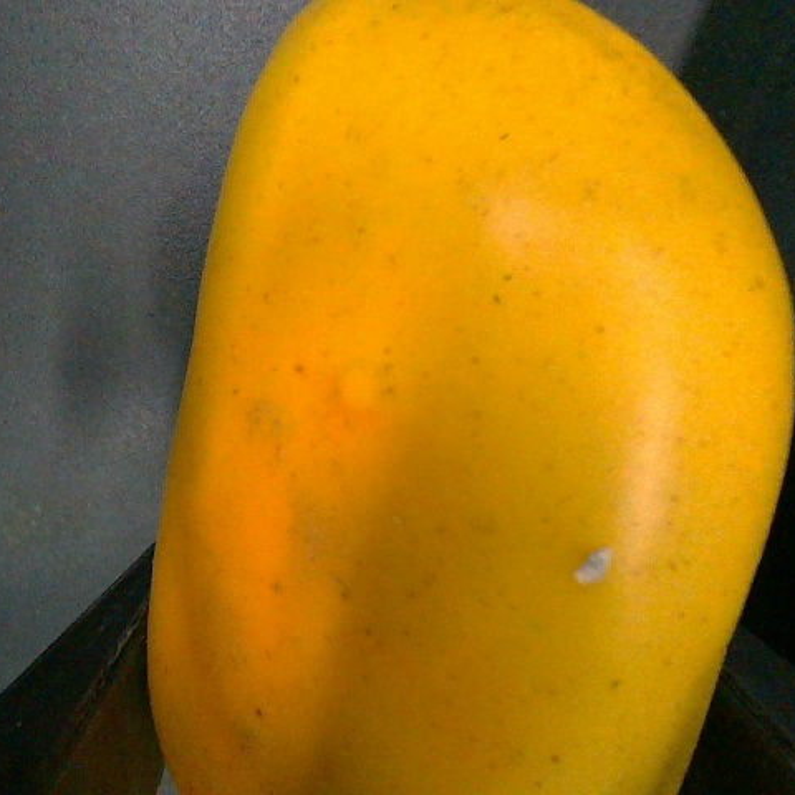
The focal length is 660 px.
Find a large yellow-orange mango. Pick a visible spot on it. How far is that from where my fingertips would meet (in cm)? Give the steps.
Where the fingertips would meet: pixel (391, 553), depth ~ 10.0 cm
Large yellow-orange mango: pixel (472, 431), depth ~ 5.7 cm
Ahead = object depth - fingertip depth = 5.7 - 10.0 = -4.3 cm
Right of the fingertips ~ 0.4 cm
Down from the fingertips ~ -2.0 cm
Total distance = sqrt(ahead**2 + right**2 + down**2) = sqrt((-4.3)**2 + 0.4**2 + (-2.0)**2) = 4.8 cm
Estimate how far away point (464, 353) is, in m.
0.057
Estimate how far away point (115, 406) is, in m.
0.129
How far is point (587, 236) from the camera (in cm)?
5.6
